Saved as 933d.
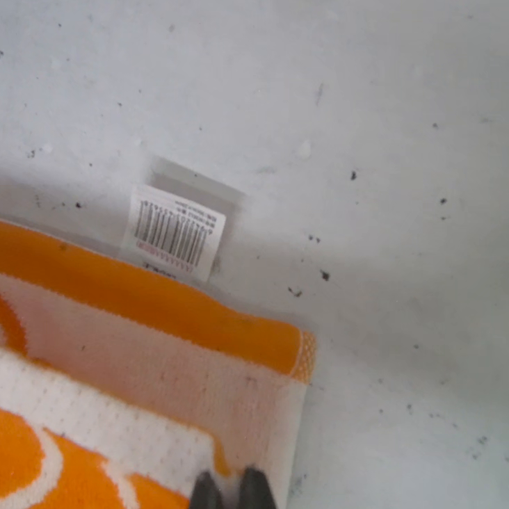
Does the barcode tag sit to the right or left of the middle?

left

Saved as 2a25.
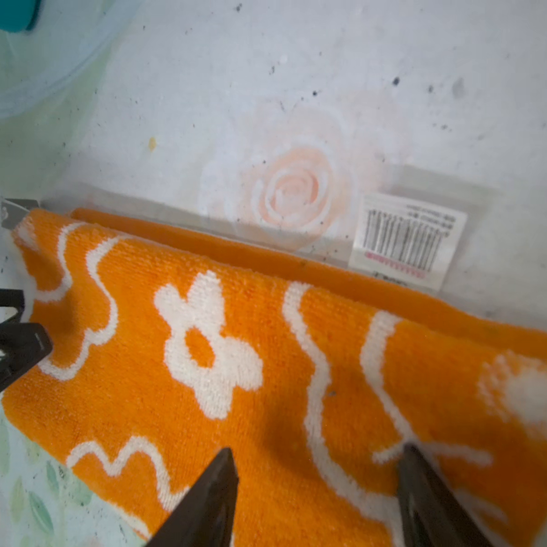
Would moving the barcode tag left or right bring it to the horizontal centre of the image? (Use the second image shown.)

left

